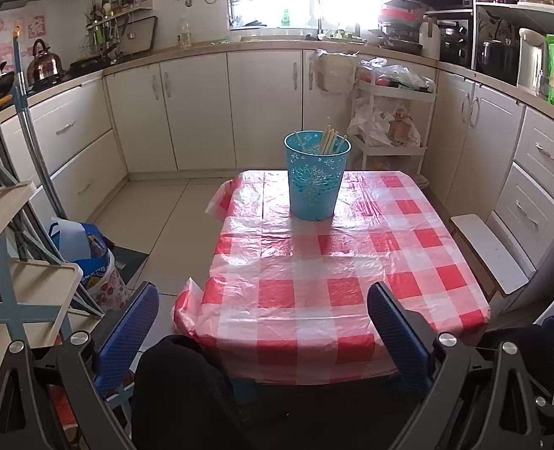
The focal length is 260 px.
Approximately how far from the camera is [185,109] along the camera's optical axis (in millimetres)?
1241

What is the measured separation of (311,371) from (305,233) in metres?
0.270

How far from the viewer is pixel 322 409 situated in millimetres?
582

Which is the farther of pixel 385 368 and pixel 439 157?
pixel 439 157

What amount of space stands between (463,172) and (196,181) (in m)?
1.474

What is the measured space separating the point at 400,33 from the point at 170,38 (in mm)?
1504

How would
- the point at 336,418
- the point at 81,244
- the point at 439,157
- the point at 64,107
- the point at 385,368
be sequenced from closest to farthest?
the point at 385,368, the point at 336,418, the point at 81,244, the point at 64,107, the point at 439,157

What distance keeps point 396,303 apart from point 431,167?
1473 mm

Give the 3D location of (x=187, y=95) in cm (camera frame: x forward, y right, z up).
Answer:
(118.8, -46.8, 68.4)

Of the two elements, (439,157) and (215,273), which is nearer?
(215,273)

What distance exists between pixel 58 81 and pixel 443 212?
7.297 ft

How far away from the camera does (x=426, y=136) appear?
1.091 meters

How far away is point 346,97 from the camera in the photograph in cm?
117.3

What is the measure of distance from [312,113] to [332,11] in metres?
0.913

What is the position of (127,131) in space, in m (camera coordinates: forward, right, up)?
(1.301, -0.900, 0.562)

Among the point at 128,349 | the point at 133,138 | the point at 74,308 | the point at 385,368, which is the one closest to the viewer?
the point at 128,349

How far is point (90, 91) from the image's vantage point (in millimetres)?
980

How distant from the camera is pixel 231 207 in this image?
58.3cm

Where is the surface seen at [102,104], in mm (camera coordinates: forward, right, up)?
(1124, -997, 686)

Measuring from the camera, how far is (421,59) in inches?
39.31

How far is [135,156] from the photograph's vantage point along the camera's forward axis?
142.0 cm

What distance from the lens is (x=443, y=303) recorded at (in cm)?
36.6

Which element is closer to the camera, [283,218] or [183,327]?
[183,327]
